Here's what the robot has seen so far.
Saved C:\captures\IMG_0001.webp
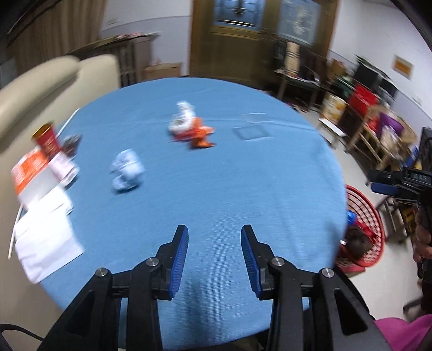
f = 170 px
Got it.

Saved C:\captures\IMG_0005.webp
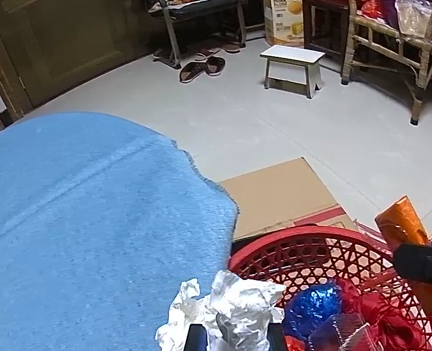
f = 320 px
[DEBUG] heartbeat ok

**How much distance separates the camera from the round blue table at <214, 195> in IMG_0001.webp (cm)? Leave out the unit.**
26.0

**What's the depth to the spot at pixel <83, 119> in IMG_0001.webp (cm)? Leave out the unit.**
41.0

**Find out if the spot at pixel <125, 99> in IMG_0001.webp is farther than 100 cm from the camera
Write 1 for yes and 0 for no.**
0

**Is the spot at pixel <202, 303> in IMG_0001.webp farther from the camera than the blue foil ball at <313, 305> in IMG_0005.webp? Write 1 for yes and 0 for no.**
0

